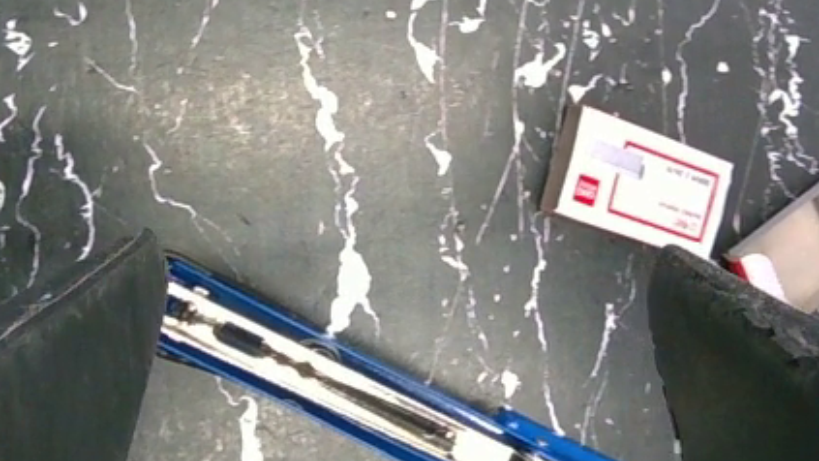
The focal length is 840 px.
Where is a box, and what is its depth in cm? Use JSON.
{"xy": [636, 186], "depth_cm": 29.9}
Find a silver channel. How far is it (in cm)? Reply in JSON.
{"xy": [208, 328], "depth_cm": 23.1}
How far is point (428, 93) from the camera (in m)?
0.283
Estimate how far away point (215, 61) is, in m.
0.259
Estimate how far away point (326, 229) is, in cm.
27.1
